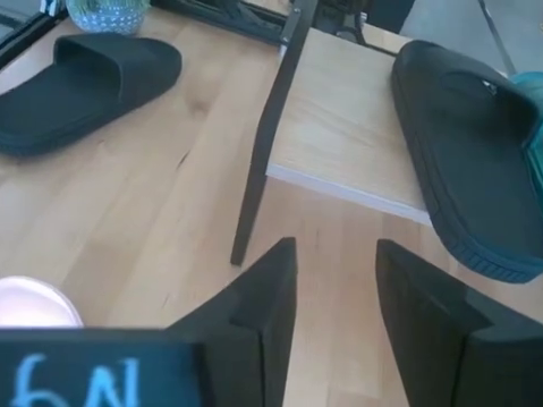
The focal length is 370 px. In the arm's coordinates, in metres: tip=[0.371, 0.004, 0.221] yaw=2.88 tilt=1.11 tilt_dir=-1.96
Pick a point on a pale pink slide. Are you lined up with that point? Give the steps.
Pale pink slide: pixel (17, 304)
Where the gripper would land if lowered vertically: below the image
Error right in the image ≈ -0.169 m
Error up in the image ≈ 0.060 m
Image right, in the arm's axes = (cos(yaw), sin(yaw)) = (cos(2.88), sin(2.88)) = (-0.966, 0.259)
Image up, in the arm's axes = (-sin(yaw), cos(yaw)) = (-0.259, -0.966)
Move = error right × image right + error up × image up = -0.169 × (-0.966, 0.259) + 0.060 × (-0.259, -0.966) = (0.148, -0.102) m
New position = tip + move = (0.371, 0.004) + (0.148, -0.102) = (0.519, -0.098) m
Length of the move = √(0.148² + (-0.102)²) = 0.180 m
Lined up (within 0.02 m)? 0.180 ≥ 0.02, so no
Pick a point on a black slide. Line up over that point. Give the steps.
Black slide: pixel (111, 71)
Where the gripper would land if lowered vertically: below the image
Error right in the image ≈ -0.197 m
Error up in the image ≈ 0.339 m
Image right, in the arm's axes = (cos(yaw), sin(yaw)) = (cos(2.88), sin(2.88)) = (-0.966, 0.259)
Image up, in the arm's axes = (-sin(yaw), cos(yaw)) = (-0.259, -0.966)
Move = error right × image right + error up × image up = -0.197 × (-0.966, 0.259) + 0.339 × (-0.259, -0.966) = (0.103, -0.378) m
New position = tip + move = (0.371, 0.004) + (0.103, -0.378) = (0.474, -0.374) m
Length of the move = √(0.103² + (-0.378)²) = 0.392 m
Already lined up (within 0.02 m)? 0.392 ≥ 0.02, so no
